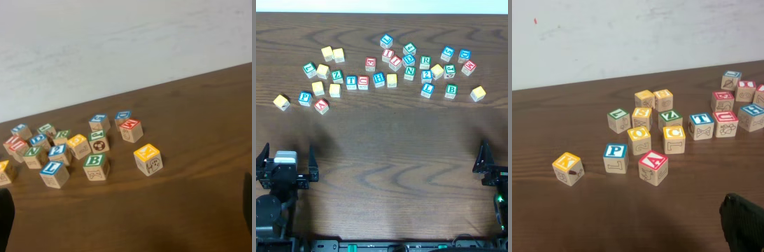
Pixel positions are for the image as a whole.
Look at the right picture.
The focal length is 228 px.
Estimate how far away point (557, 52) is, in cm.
58.0
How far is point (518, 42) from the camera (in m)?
0.569
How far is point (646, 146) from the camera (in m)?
0.347
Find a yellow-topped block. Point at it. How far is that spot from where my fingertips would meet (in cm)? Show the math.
Where the fingertips would meet: at (605, 206), depth ~ 9.5 cm
Yellow-topped block: at (568, 168), depth ~ 30.6 cm
Forward = object depth - fingertip depth = 30.6 - 9.5 = 21.1 cm
Right of the fingertips ~ -5.2 cm
Down from the fingertips ~ 2.3 cm
Straight-line distance = sqrt(forward**2 + right**2 + down**2) = sqrt(21.1**2 + (-5.2)**2 + 2.3**2) = 21.9 cm
